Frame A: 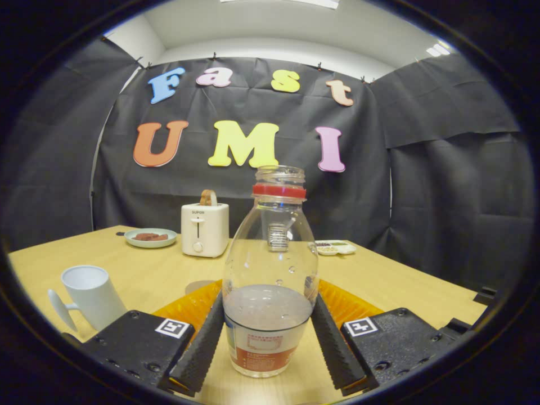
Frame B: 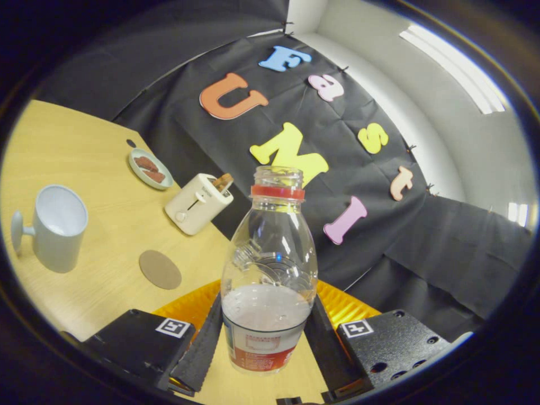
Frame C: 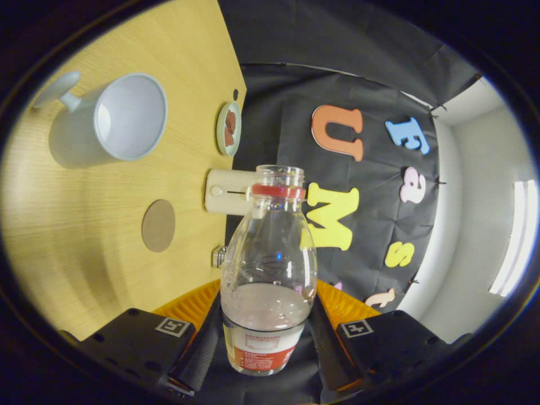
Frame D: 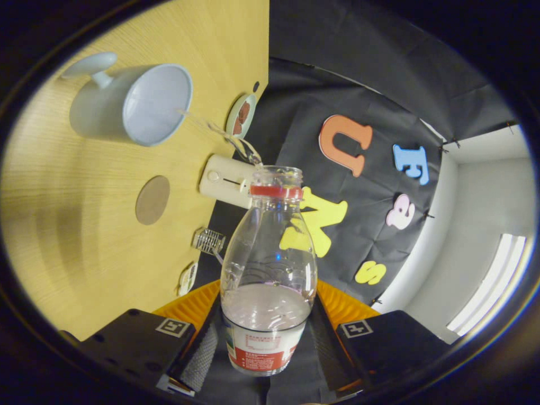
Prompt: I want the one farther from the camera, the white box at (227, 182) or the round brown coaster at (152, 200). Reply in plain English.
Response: The white box is further away.

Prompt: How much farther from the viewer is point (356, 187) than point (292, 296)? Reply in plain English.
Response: Depth difference is 30.8 in.

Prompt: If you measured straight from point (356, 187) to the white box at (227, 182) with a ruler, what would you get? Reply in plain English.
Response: ~27.3 in

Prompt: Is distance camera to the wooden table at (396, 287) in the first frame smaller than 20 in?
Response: Yes

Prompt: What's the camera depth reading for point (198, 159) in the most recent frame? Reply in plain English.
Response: I'd say 16.0 in.

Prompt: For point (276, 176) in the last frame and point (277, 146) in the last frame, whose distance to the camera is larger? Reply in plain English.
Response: Point (277, 146) in the last frame, by depth.

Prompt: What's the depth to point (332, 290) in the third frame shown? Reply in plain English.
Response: I'd say 4.2 in.

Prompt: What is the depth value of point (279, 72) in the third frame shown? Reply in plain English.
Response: Approximately 28.3 in.

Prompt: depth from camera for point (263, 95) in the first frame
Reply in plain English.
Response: Around 34.2 in.

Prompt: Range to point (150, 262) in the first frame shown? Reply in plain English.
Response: Approximately 13.7 in.

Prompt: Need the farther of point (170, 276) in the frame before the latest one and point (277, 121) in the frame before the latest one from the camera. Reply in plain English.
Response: Point (277, 121) in the frame before the latest one is the more distant one.

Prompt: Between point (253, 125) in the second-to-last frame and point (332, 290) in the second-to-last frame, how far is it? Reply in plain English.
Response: I get 31.3 in.

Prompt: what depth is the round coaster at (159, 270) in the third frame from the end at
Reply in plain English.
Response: Around 10.5 in.

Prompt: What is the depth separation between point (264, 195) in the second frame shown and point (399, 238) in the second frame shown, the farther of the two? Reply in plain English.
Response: That's about 34.6 in.

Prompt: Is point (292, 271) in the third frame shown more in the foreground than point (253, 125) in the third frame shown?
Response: Yes

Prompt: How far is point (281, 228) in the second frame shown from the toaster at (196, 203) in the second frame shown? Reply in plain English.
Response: Roughly 15.3 in.

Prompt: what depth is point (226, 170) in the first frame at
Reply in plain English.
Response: Point (226, 170) in the first frame sits about 32.0 in away.

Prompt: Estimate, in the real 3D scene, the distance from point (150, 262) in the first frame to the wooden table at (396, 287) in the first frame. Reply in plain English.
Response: It comes to 22.0 in.

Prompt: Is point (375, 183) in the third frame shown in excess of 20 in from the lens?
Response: Yes

